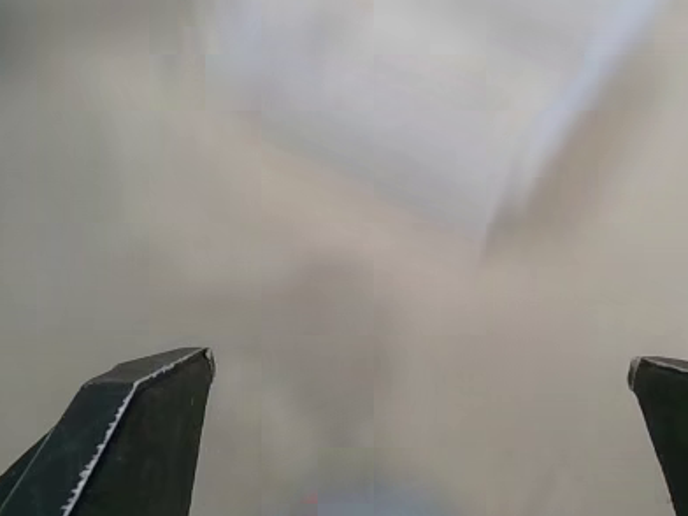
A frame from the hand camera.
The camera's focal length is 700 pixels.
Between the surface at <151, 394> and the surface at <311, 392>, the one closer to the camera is the surface at <151, 394>.
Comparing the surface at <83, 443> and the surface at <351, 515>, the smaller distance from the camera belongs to the surface at <83, 443>.
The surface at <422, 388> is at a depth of 0.170 m.
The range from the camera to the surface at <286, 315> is 0.181 m.
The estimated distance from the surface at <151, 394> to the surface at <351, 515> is 0.088 m.
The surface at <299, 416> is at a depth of 0.164 m.
